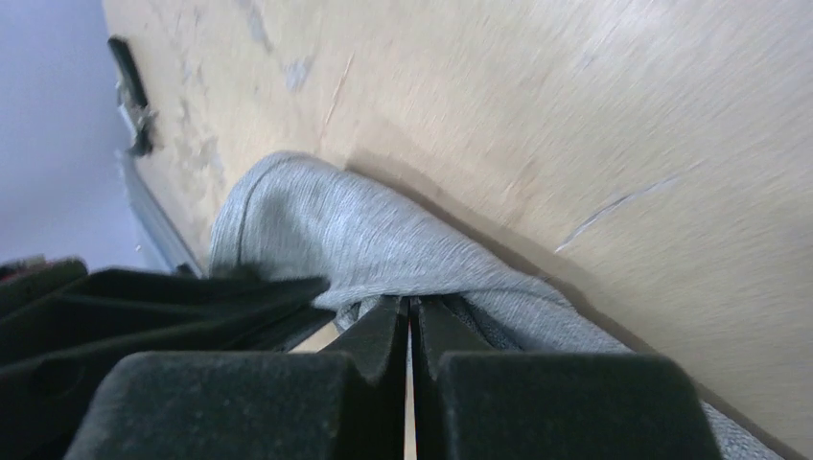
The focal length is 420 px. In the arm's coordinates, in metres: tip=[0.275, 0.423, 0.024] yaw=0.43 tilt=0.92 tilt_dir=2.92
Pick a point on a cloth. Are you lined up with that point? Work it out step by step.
Cloth: at (312, 220)
Spot straight below the gripper: (409, 279)
Error right in the image ≈ -0.027 m
Error up in the image ≈ 0.020 m
Image right, in the arm's axes = (cos(yaw), sin(yaw)) = (cos(0.43), sin(0.43)) = (0.909, 0.417)
Image up, in the arm's axes = (-sin(yaw), cos(yaw)) = (-0.417, 0.909)
Move = error right * image right + error up * image up = -0.027 * (0.909, 0.417) + 0.020 * (-0.417, 0.909) = (-0.033, 0.007) m
Goal = tip + move = (0.275, 0.423) + (-0.033, 0.007) = (0.242, 0.430) m
Distance to move = sqrt((-0.033)^2 + 0.007^2) = 0.034 m
Lined up (within 0.02 m)? 0.034 >= 0.02, so no
